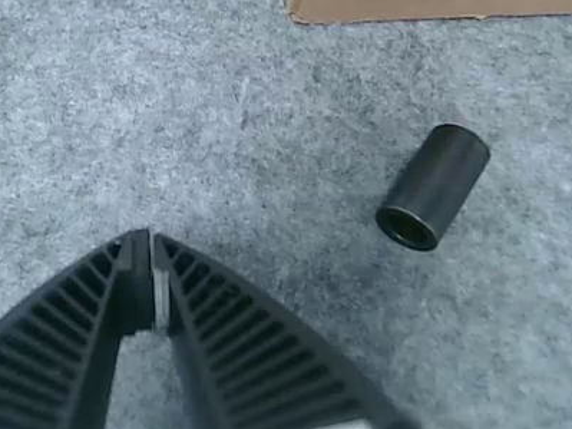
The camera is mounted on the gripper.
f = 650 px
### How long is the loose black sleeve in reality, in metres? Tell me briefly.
around 0.038 m

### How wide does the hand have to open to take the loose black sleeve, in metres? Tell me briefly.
0.018 m wide.

